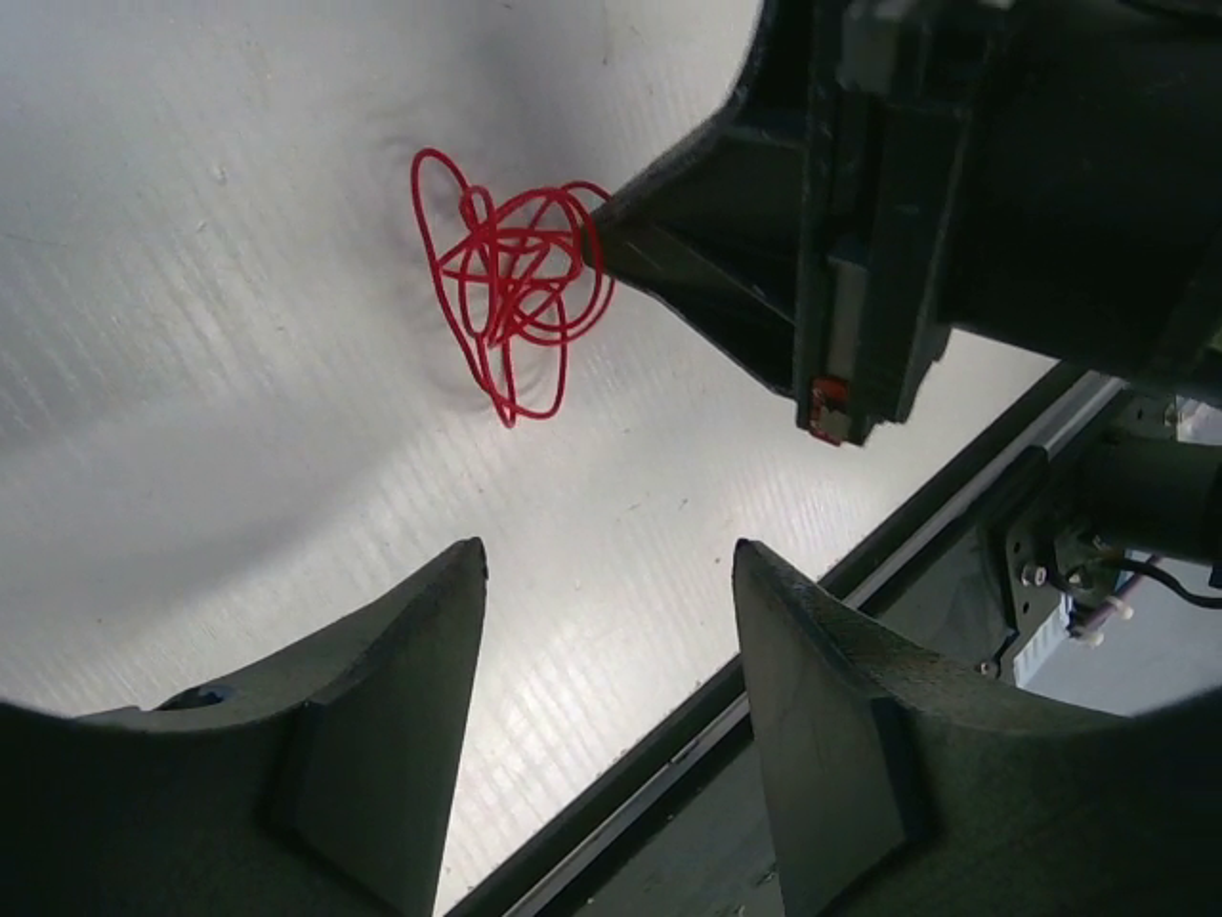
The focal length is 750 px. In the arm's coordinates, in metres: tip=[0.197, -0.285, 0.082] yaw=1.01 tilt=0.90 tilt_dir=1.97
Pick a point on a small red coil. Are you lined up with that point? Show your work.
Small red coil: at (510, 272)
Spot straight below the gripper: (454, 492)
Gap right in the image ~ 0.017 m
Gap up in the image ~ 0.059 m
Image right, in the arm's axes = (cos(yaw), sin(yaw)) = (cos(1.01), sin(1.01)) = (0.532, 0.847)
Image up, in the arm's axes = (-sin(yaw), cos(yaw)) = (-0.847, 0.532)
Move = gap right * image right + gap up * image up = 0.017 * (0.532, 0.847) + 0.059 * (-0.847, 0.532) = (-0.041, 0.046) m
Target = tip + move = (0.197, -0.285) + (-0.041, 0.046) = (0.156, -0.239) m
Distance to move = sqrt((-0.041)**2 + 0.046**2) = 0.062 m
Lined up (within 0.02 m)? 0.062 >= 0.02, so no
